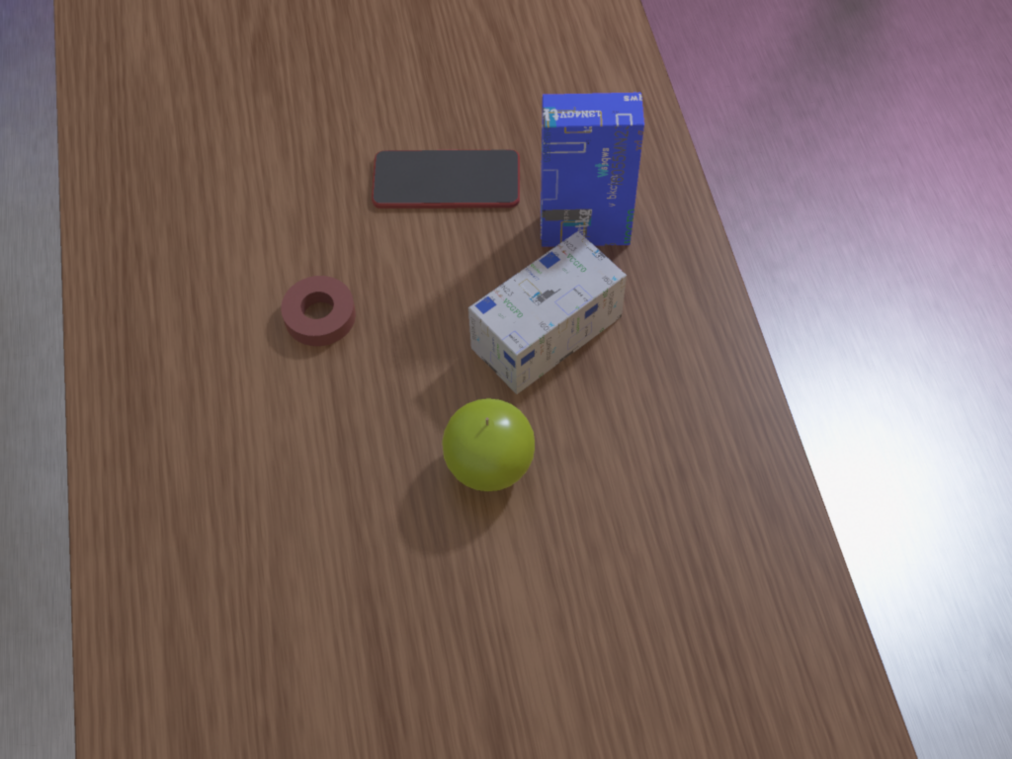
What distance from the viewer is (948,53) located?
2409 mm

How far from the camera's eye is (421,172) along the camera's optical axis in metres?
1.307

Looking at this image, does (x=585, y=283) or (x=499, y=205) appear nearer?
(x=585, y=283)

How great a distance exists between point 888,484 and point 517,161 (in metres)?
0.946

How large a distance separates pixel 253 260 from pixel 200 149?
0.162 meters

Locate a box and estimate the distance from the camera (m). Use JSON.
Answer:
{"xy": [547, 311], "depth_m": 1.142}

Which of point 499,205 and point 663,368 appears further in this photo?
point 499,205

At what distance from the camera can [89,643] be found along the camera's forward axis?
1063mm

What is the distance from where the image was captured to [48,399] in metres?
2.048

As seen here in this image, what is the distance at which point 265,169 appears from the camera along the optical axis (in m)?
1.322

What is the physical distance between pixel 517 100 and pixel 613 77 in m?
0.110

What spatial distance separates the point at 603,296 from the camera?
45.68 inches

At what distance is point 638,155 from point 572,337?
177mm

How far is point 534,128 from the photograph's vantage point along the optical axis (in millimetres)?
1346

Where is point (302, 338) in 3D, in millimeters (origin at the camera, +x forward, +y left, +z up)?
(1202, 193, 39)

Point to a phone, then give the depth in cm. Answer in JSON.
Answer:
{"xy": [446, 179], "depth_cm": 130.2}

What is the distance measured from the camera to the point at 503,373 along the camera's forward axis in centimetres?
117.4

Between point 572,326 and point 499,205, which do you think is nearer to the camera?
point 572,326

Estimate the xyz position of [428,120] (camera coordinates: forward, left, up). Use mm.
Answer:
(1354, 83, 278)
